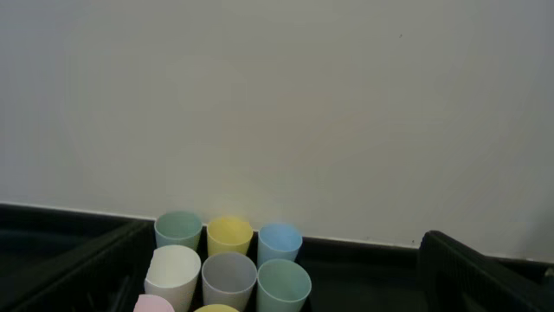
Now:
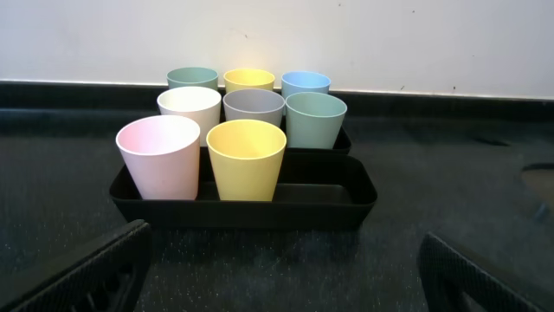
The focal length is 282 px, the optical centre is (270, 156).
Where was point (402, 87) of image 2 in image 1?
[367, 239]
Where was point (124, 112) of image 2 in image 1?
hidden
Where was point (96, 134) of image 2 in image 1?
hidden
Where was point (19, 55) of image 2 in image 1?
[22, 184]
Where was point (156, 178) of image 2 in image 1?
out of view
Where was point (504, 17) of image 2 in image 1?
[450, 194]
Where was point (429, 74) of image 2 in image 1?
[391, 230]
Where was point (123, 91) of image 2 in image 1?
[112, 222]
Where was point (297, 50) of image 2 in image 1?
[275, 204]
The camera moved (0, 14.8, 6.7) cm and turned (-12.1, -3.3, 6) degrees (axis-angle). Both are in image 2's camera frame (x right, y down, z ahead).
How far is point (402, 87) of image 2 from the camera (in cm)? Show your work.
In image 1: (367, 239)
Lens distortion: small
With the camera's turn undone = (367, 239) rotated by (12.1, 3.3, -6) degrees = (387, 167)
Shift in y = 167 - 87 = 80 px
Pixels from centre = 167 - 156 = 11 px
Depth = (focal length × move down - pixels from centre × move ahead) / shift = (282 × 14.8 - 11 × 6.7) / 80 = (4173.6 - 73.7) / 80 = 4099.9 / 80 = 51.2 cm
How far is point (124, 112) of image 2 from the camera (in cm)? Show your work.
In image 1: hidden, so can't triangulate
Depth ≈ 48.3 cm
